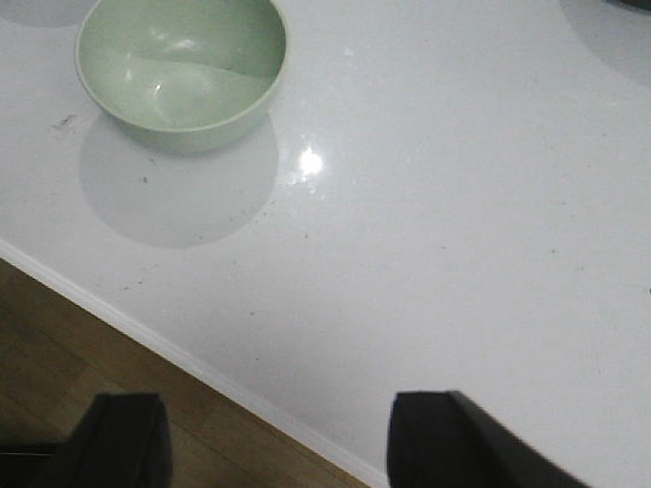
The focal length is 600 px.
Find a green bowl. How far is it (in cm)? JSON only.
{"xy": [184, 69], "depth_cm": 44.3}
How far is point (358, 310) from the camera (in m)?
0.371
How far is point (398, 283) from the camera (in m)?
0.378
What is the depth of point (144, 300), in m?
0.371
